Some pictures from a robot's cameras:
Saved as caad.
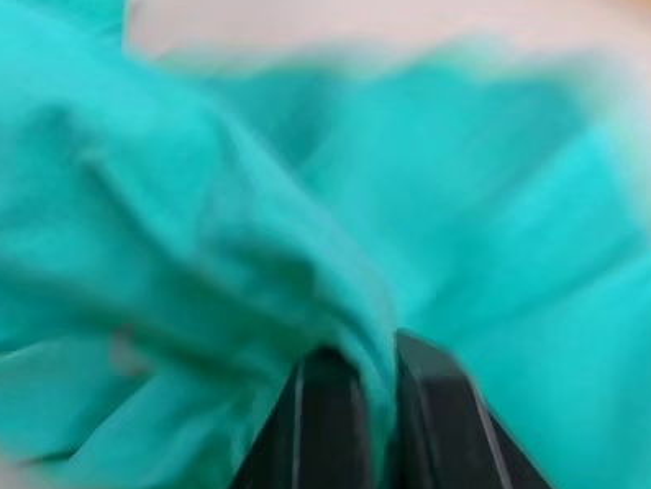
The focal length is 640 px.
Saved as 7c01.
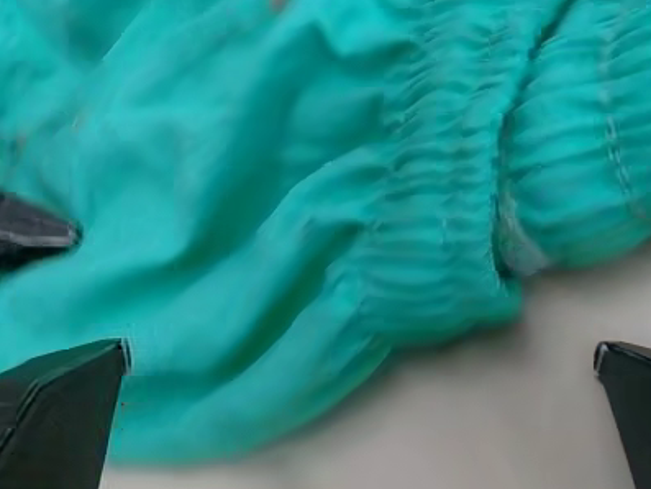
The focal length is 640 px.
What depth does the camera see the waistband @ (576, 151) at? 9.8 cm
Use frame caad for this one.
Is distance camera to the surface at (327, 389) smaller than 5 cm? No
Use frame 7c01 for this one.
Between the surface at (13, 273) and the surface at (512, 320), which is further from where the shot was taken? The surface at (13, 273)
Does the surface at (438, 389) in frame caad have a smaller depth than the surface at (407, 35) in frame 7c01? Yes
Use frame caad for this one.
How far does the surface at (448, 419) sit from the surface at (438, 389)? 0.4 cm
